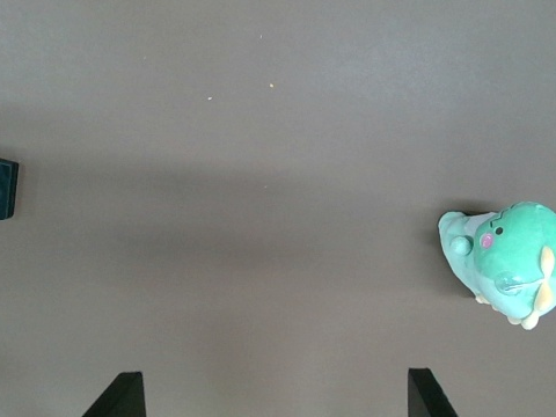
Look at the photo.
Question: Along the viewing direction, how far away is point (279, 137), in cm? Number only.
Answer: 60.3

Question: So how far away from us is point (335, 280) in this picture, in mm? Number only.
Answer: 637

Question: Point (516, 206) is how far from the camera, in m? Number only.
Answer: 0.458

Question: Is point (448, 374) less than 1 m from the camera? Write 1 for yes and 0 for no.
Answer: 1

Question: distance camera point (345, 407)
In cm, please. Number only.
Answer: 67.8

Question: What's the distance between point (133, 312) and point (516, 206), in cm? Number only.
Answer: 53.8

